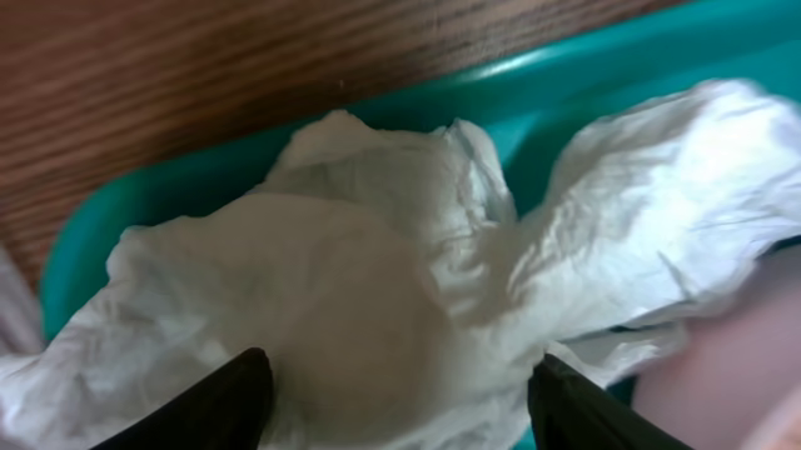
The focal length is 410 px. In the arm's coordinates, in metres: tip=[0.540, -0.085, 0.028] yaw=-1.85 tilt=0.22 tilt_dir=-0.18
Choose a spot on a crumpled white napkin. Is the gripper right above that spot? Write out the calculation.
Crumpled white napkin: pixel (413, 261)
Going straight down, the gripper lands at: (398, 370)
Offset right in the image ≈ 0.003 m
Offset up in the image ≈ 0.027 m
Image right, in the arm's axes = (cos(yaw), sin(yaw)) = (cos(-1.85), sin(-1.85)) = (-0.276, -0.961)
Image up, in the arm's axes = (-sin(yaw), cos(yaw)) = (0.961, -0.276)
Move = offset right × image right + offset up × image up = 0.003 × (-0.276, -0.961) + 0.027 × (0.961, -0.276) = (0.025, -0.010) m
New position = tip + move = (0.540, -0.085) + (0.025, -0.010) = (0.565, -0.095) m
Distance to move = √(0.025² + (-0.010)²) = 0.027 m
Lined up (within 0.02 m)? 0.027 ≥ 0.02, so no
